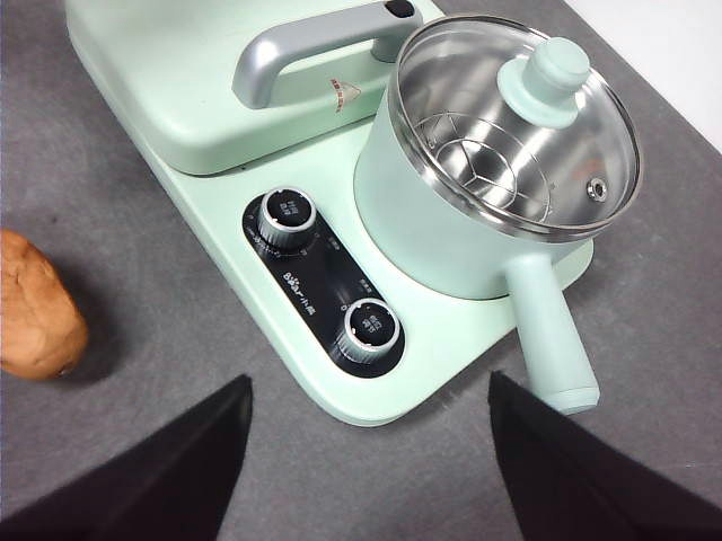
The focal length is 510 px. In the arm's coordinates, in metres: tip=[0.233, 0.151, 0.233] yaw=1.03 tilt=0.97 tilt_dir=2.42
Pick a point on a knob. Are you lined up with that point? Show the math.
Knob: at (287, 216)
Spot straight below the gripper: (272, 513)
Error right in the image ≈ -0.019 m, ignoring height (the point only appears right of the landing spot because of the viewpoint)
Error up in the image ≈ 0.147 m
Image right, in the arm's axes = (cos(yaw), sin(yaw)) = (cos(1.03), sin(1.03)) = (0.515, 0.857)
Image up, in the arm's axes = (-sin(yaw), cos(yaw)) = (-0.857, 0.515)
Move = error right · image right + error up · image up = -0.019 · (0.515, 0.857) + 0.147 · (-0.857, 0.515) = (-0.136, 0.059) m
Target = tip + move = (0.233, 0.151) + (-0.136, 0.059) = (0.097, 0.210) m
Distance to move = √((-0.136)² + 0.059²) = 0.148 m
Lined up (within 0.02 m)? 0.148 ≥ 0.02, so no
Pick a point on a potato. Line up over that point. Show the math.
Potato: at (43, 324)
Spot straight below the gripper: (272, 513)
Error right in the image ≈ -0.132 m
Error up in the image ≈ 0.077 m
Image right, in the arm's axes = (cos(yaw), sin(yaw)) = (cos(1.03), sin(1.03)) = (0.515, 0.857)
Image up, in the arm's axes = (-sin(yaw), cos(yaw)) = (-0.857, 0.515)
Move = error right · image right + error up · image up = -0.132 · (0.515, 0.857) + 0.077 · (-0.857, 0.515) = (-0.134, -0.073) m
Target = tip + move = (0.233, 0.151) + (-0.134, -0.073) = (0.099, 0.078) m
Distance to move = √((-0.134)² + (-0.073)²) = 0.153 m
Lined up to begin with (within 0.02 m)? 0.153 ≥ 0.02, so no
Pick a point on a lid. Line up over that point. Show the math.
Lid: at (527, 147)
Spot straight below the gripper: (272, 513)
Error right in the image ≈ 0.128 m
Error up in the image ≈ 0.207 m
Image right, in the arm's axes = (cos(yaw), sin(yaw)) = (cos(1.03), sin(1.03)) = (0.515, 0.857)
Image up, in the arm's axes = (-sin(yaw), cos(yaw)) = (-0.857, 0.515)
Move = error right · image right + error up · image up = 0.128 · (0.515, 0.857) + 0.207 · (-0.857, 0.515) = (-0.111, 0.216) m
Target = tip + move = (0.233, 0.151) + (-0.111, 0.216) = (0.122, 0.367) m
Distance to move = √((-0.111)² + 0.216²) = 0.243 m
Lined up to begin with (within 0.02 m)? 0.243 ≥ 0.02, so no
